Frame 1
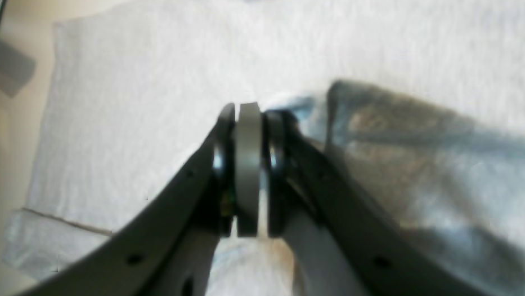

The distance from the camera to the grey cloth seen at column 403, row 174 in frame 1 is 16 centimetres.
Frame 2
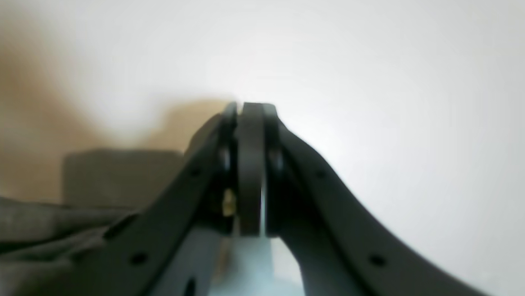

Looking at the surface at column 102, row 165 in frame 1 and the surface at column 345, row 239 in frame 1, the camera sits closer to the surface at column 345, row 239 in frame 1.
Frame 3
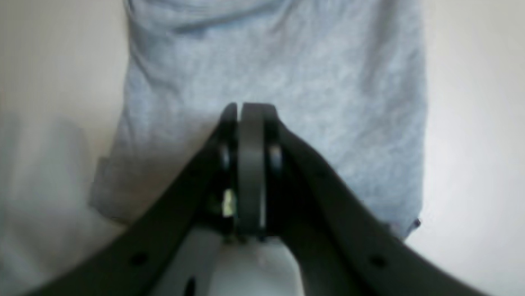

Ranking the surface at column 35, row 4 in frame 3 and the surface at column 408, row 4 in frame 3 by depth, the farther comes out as the surface at column 35, row 4 in frame 3.
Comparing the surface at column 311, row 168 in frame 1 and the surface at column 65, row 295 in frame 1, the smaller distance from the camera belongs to the surface at column 65, row 295 in frame 1.
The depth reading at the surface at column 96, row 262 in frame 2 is 5 centimetres.
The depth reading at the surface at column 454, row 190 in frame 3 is 20 centimetres.
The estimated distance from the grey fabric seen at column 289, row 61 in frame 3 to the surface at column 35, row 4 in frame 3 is 21 centimetres.
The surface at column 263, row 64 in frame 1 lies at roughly 23 centimetres from the camera.
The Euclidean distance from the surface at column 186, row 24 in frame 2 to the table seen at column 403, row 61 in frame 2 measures 10 centimetres.
